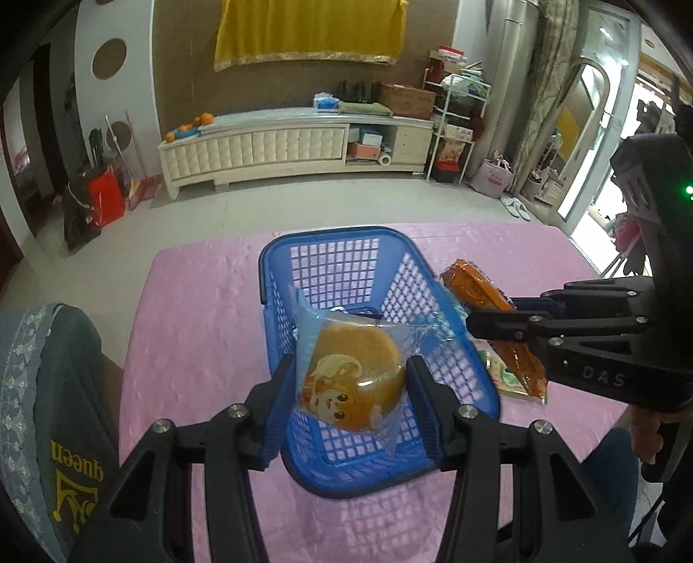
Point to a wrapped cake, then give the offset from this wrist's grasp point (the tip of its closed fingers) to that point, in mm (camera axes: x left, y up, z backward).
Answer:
(352, 380), offset (-1, 3, 42)

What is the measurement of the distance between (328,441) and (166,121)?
6.273ft

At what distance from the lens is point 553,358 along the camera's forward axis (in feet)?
0.269

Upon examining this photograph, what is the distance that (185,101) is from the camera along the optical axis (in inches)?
42.64

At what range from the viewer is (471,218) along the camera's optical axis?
1395mm

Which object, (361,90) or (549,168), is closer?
(361,90)

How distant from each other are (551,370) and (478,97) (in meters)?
1.768

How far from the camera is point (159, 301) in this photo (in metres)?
0.320

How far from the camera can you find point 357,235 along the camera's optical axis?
0.282 metres

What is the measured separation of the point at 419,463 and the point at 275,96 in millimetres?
1798

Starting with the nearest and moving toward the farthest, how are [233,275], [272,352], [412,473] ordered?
1. [412,473]
2. [272,352]
3. [233,275]

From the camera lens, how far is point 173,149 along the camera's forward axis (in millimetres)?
1035

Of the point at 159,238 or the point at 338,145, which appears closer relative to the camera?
the point at 159,238

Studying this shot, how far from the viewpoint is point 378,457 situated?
0.230 metres

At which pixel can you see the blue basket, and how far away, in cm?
(333, 242), 27.8 cm

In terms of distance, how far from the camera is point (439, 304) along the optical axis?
0.764 ft

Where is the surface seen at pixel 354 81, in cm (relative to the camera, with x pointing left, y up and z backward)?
(-2.0, 132.6, -130.4)

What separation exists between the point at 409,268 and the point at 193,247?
0.363 meters

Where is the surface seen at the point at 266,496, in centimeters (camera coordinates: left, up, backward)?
(8.2, -19.8, -18.9)
